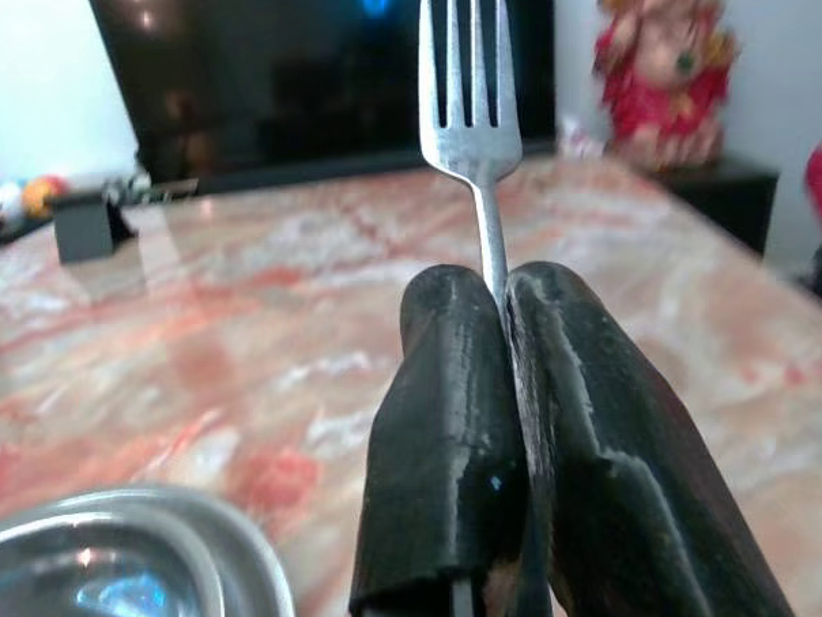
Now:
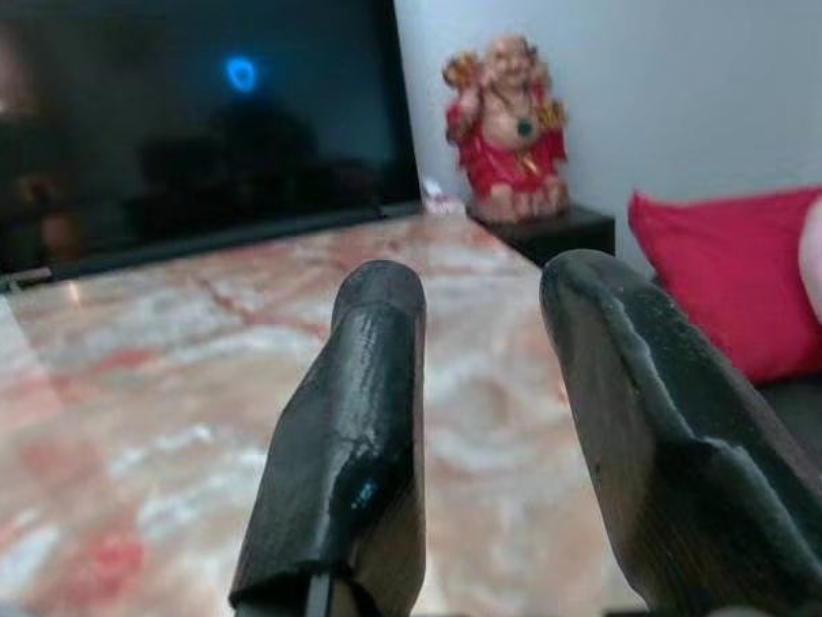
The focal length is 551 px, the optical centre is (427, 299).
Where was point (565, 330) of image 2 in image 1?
on the gripper
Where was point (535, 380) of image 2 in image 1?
[716, 351]
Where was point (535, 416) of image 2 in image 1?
[720, 391]
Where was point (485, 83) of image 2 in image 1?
[645, 9]
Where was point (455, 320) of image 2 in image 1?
[616, 275]
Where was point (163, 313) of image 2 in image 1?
[311, 235]
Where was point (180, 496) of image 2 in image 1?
[346, 419]
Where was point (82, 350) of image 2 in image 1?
[239, 264]
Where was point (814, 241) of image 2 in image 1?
out of view
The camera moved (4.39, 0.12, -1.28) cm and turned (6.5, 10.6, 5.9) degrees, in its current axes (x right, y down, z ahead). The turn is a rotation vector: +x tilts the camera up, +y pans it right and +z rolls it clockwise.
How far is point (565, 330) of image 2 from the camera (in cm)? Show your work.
Match in image 1: it moves with the camera, so can't triangulate
Depth by eye ~ 9.3 cm
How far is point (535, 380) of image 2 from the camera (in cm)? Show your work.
Match in image 1: (716, 351)
Lens distortion: small
Without the rotation = (716, 351) rotated by (-6.5, -10.6, -5.9) degrees = (606, 385)
Parallax in x = 606 - 535 = 71 px
Pixels from centre = 606 - 427 = 179 px
Depth = (focal length * move right - pixels from centre * move ahead) / parallax = (551 * 4.39 - 179 * (-1.28)) / 71 = (2418.89 - (-229.12)) / 71 = 2648.01 / 71 = 37.3 cm
